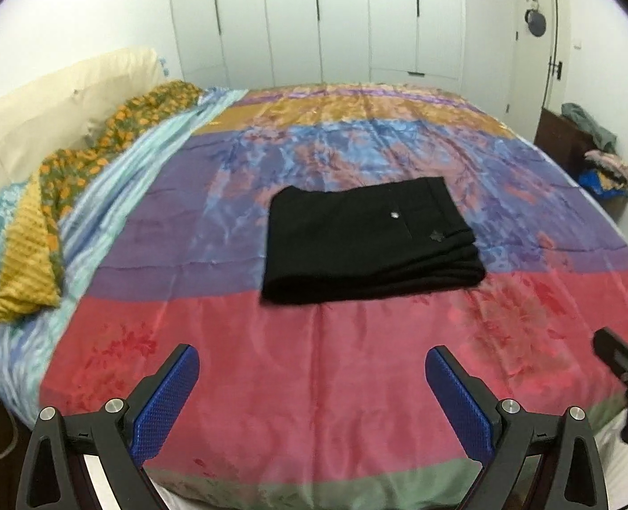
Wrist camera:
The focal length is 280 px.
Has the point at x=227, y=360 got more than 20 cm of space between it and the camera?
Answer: yes
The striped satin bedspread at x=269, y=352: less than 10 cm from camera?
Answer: no
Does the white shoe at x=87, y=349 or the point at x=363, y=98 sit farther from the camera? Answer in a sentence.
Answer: I don't see a white shoe.
